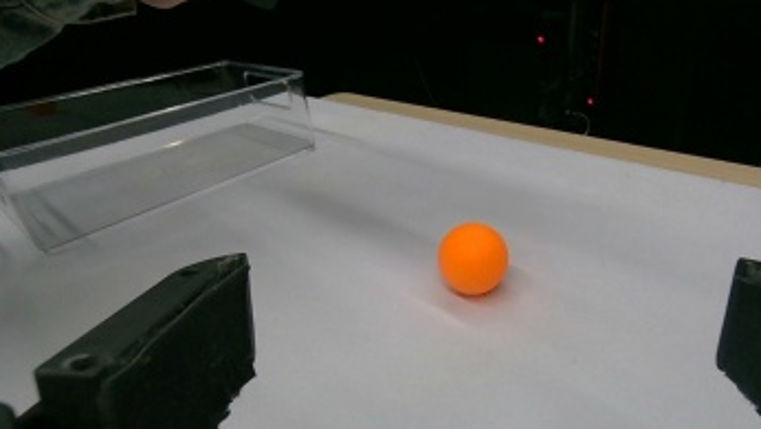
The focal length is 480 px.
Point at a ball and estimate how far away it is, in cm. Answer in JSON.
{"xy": [473, 258], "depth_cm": 25.3}
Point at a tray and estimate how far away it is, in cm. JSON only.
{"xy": [137, 148], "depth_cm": 37.1}
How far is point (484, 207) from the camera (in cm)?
36.6
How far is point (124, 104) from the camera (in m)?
0.475
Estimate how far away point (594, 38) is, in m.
1.602
